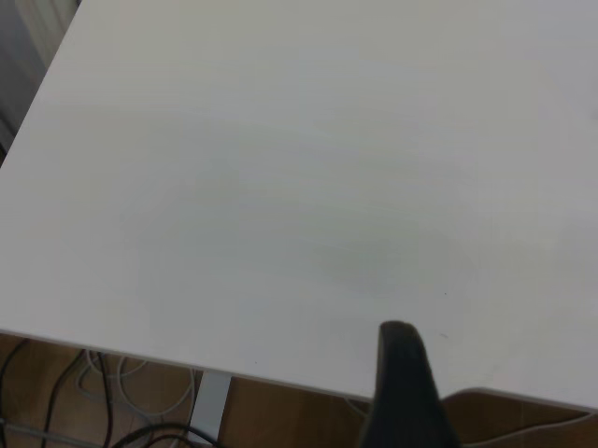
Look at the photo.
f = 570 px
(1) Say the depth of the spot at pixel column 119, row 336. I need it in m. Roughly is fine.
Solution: Around 0.46 metres
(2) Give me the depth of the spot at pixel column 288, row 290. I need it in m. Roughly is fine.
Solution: Around 0.48 metres
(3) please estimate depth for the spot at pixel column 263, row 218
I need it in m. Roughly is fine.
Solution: Around 0.51 metres
